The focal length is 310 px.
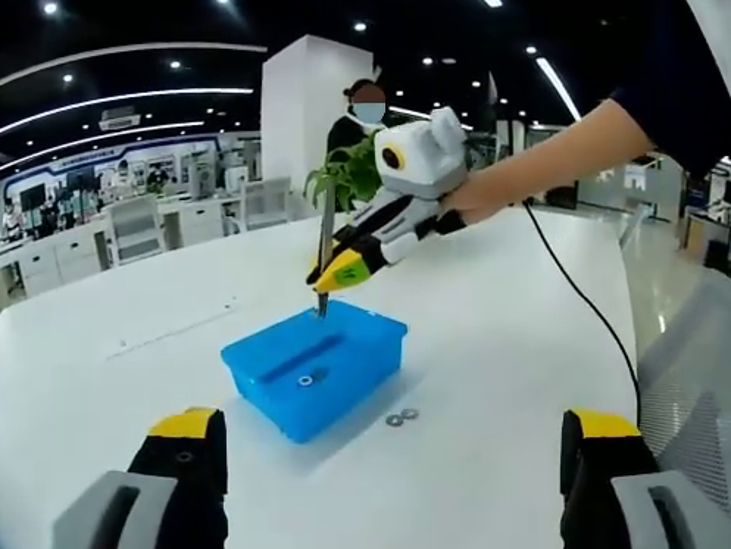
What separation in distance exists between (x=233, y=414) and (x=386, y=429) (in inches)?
5.99

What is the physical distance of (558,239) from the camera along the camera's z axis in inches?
36.79

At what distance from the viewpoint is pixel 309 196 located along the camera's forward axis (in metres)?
0.766

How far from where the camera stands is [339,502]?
18.3 cm

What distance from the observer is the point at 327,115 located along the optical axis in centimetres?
317.4

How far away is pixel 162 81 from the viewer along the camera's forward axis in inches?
128.64

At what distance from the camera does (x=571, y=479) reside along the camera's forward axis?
61 millimetres

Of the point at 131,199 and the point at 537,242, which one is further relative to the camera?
the point at 131,199

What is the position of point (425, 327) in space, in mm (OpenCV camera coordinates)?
(84, 75, 428)

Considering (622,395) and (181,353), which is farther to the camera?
(181,353)

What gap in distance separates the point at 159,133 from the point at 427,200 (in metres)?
6.514

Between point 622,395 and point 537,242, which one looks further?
point 537,242

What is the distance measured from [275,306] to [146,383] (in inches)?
10.01

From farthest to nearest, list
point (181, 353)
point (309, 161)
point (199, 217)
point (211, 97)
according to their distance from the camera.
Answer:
point (211, 97) → point (309, 161) → point (199, 217) → point (181, 353)

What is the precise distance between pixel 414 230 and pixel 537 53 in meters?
4.359

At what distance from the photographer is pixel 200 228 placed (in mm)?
2416

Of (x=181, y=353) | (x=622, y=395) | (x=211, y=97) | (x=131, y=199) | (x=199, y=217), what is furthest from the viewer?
(x=211, y=97)

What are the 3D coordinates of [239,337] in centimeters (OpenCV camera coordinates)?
(-18.1, 8.9, 41.1)

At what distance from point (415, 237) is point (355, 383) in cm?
14.6

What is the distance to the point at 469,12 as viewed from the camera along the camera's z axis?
2.334 meters

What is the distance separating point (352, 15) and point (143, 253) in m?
3.169

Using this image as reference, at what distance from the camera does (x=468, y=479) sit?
0.636 ft

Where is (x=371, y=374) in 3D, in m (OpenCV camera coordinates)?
(0.005, 0.099, 0.298)
